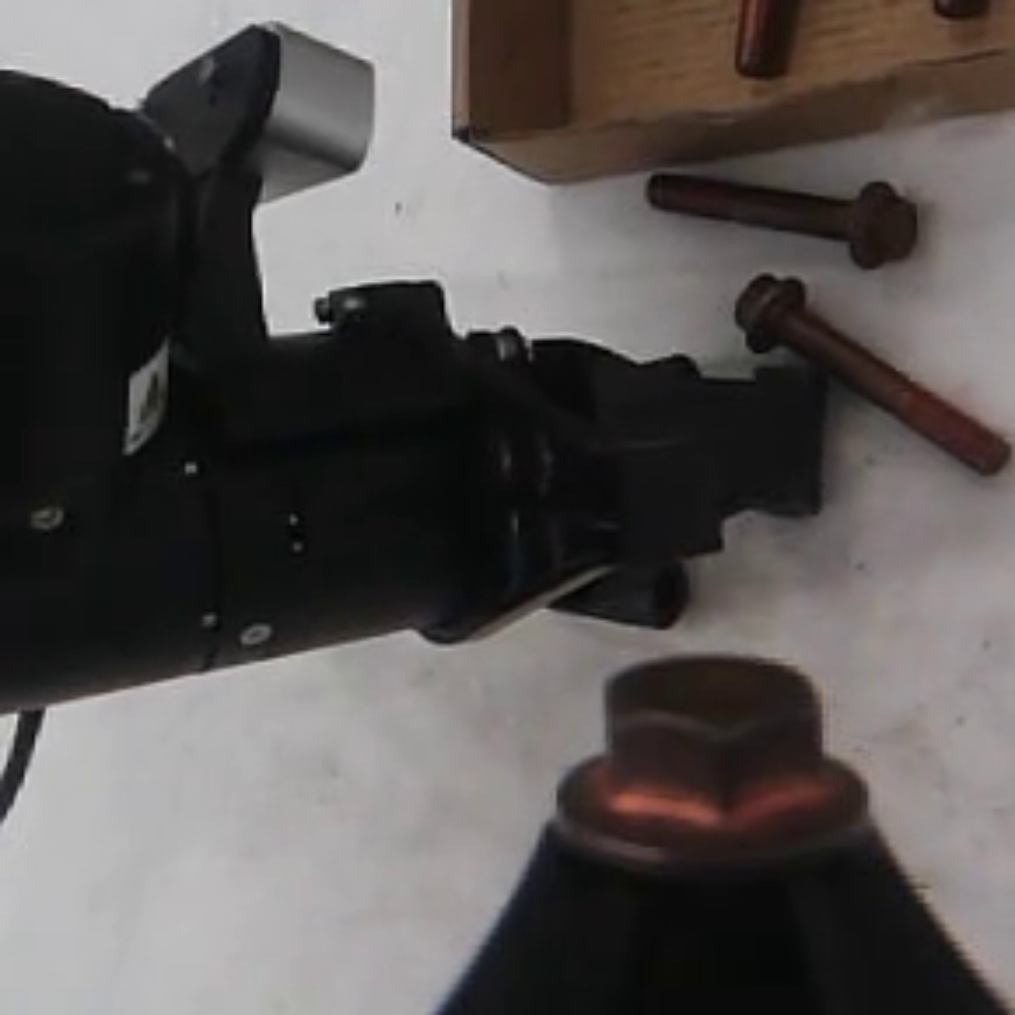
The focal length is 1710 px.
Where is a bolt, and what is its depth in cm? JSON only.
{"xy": [775, 309], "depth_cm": 40.2}
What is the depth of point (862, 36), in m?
0.415
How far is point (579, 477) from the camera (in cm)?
31.7
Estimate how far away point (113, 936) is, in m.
0.485
